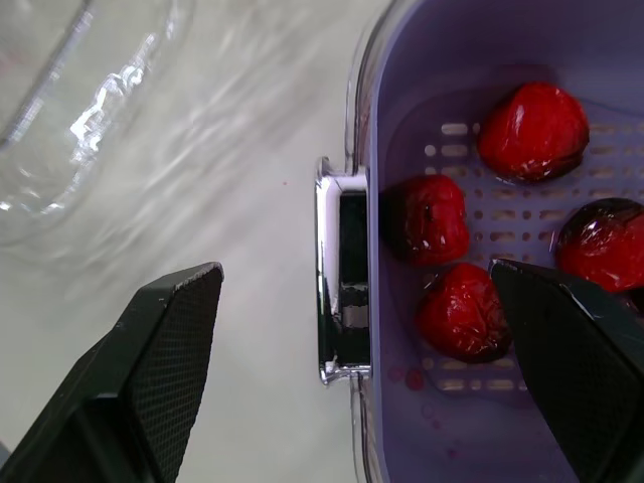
Measured from the camera, point <64, 259> is 16 centimetres away.
Judging by eye, point <514, 220> is 14 centimetres from the camera.
In the depth comparison of point <508, 311> and point <422, 177>, the closer one is point <508, 311>.
The distance between the camera and point <459, 332> comes out to 13 centimetres.
The depth of point <266, 387> is 16 centimetres.
Judging by eye, point <461, 97> is 14 centimetres from the camera.
